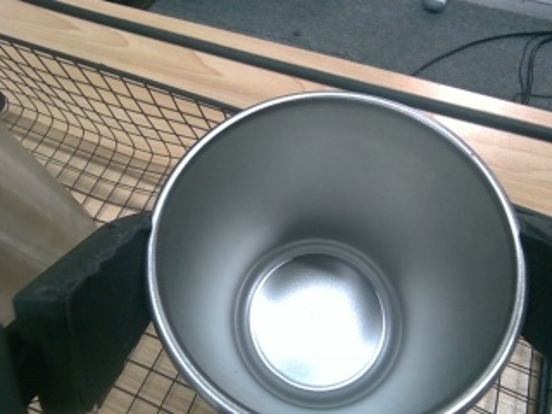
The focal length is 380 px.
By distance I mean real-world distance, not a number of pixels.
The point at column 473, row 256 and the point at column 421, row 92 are 20 cm apart.
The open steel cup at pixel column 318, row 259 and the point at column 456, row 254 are 5 cm apart.
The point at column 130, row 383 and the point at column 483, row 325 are 17 cm apart.
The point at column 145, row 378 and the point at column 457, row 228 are 16 cm apart.
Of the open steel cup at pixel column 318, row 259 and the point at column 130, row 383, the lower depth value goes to the open steel cup at pixel column 318, row 259.
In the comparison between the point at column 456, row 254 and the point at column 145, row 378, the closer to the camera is the point at column 456, row 254.
